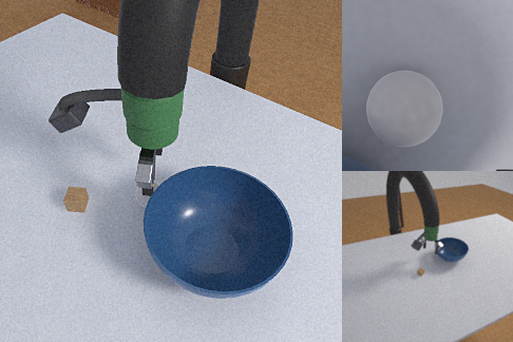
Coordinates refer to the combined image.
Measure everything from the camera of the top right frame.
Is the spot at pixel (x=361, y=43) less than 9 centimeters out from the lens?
no
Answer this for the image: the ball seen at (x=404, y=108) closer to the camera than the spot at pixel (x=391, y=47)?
yes
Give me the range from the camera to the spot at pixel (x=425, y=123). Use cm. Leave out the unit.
14.1
